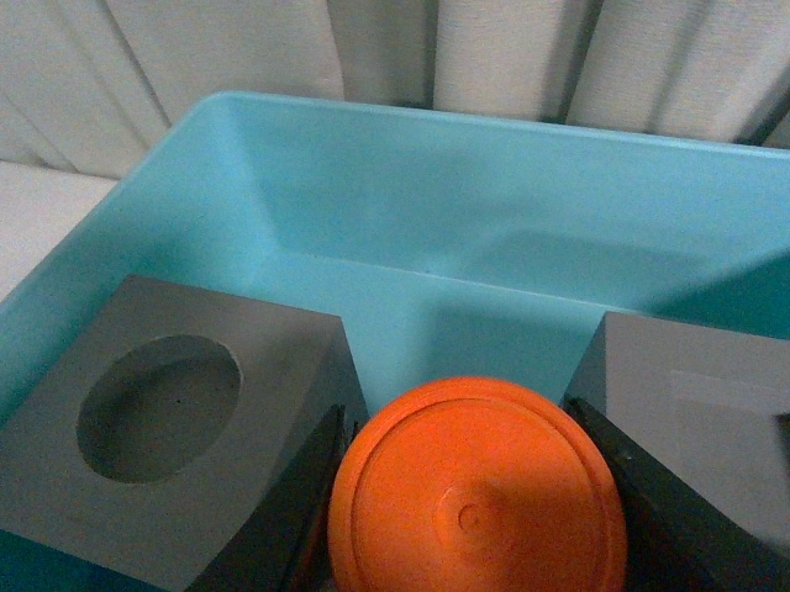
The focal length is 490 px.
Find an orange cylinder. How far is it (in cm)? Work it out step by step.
Location: (475, 487)
Endpoints: (335, 484), (614, 484)
Size in pixels = 614 − 335 = 279 px
Actual size ≈ 4.4 cm
Depth = focal length × actual size ÷ size in pixels = 490 × 4.4 ÷ 279 = 7.7 cm
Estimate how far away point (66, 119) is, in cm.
33.2
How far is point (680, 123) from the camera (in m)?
0.21
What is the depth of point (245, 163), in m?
0.26
